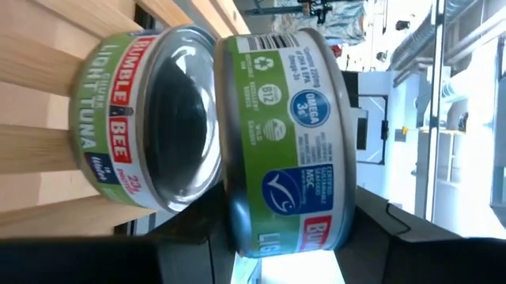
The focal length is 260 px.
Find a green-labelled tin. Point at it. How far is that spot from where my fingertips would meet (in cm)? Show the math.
Where the fingertips would meet: pixel (277, 184), depth ~ 10.9 cm
Green-labelled tin: pixel (145, 127), depth ~ 9.3 cm
Forward = object depth - fingertip depth = 9.3 - 10.9 = -1.6 cm
Right of the fingertips ~ -4.9 cm
Down from the fingertips ~ -2.3 cm
Distance = sqrt(forward**2 + right**2 + down**2) = sqrt((-1.6)**2 + (-4.9)**2 + (-2.3)**2) = 5.6 cm
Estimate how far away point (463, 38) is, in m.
3.13
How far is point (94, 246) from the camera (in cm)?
3.5
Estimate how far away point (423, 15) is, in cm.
346.6
